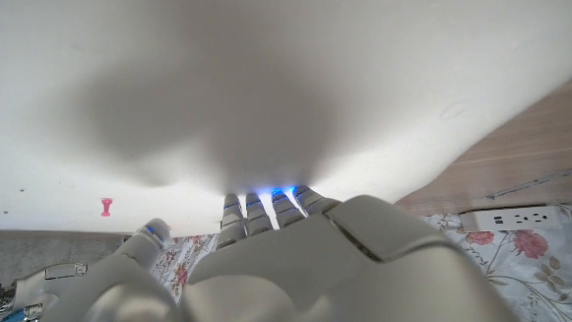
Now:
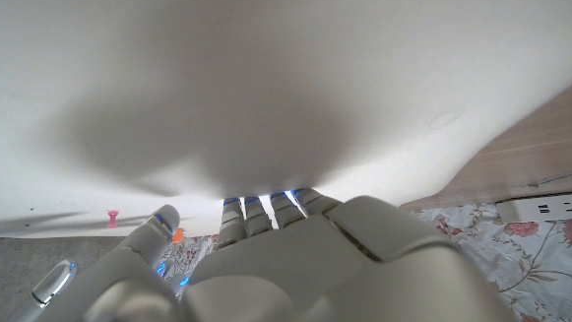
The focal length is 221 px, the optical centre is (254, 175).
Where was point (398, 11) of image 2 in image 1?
out of view
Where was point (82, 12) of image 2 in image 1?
out of view
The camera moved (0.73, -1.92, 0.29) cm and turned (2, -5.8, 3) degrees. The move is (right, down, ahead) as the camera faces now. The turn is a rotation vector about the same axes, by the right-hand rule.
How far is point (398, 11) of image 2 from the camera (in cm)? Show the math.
In image 1: out of view, so can't triangulate
Depth by eye ≈ 3.9 cm
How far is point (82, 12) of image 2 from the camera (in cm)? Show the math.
In image 1: out of view, so can't triangulate
Depth by eye ≈ 3.5 cm
